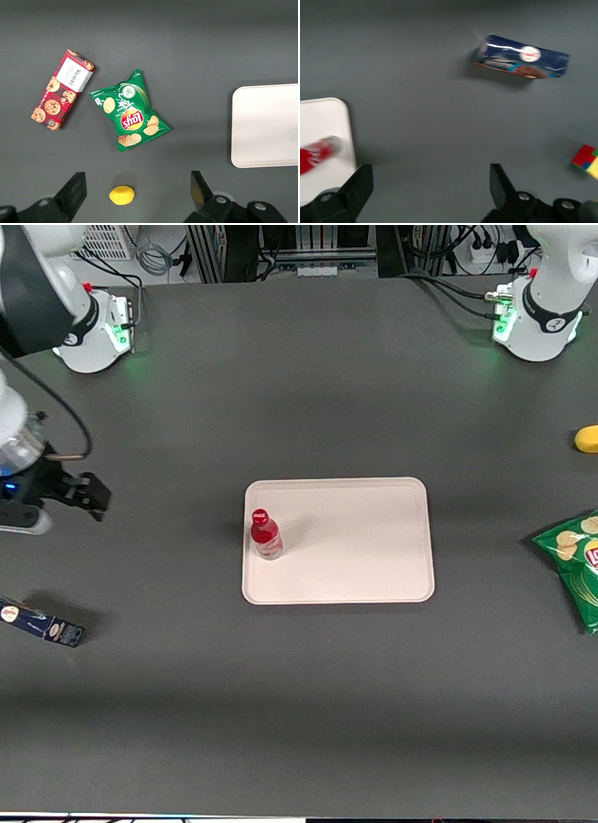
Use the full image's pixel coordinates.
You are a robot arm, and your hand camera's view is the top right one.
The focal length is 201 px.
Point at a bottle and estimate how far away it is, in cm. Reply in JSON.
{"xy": [304, 157], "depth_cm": 37.2}
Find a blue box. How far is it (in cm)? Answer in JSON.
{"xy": [523, 58], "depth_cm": 35.9}
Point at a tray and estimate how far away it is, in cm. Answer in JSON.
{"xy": [320, 120], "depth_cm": 48.4}
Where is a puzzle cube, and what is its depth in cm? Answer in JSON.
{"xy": [591, 162], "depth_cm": 44.4}
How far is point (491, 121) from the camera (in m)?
0.490
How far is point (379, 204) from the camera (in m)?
0.496
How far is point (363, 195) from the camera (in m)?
0.127
